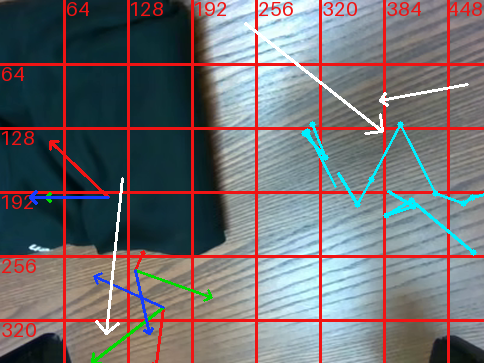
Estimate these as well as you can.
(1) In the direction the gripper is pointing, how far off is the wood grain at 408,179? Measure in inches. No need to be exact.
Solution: 7 inches
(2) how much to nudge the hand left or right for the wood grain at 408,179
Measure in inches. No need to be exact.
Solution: 4 inches right
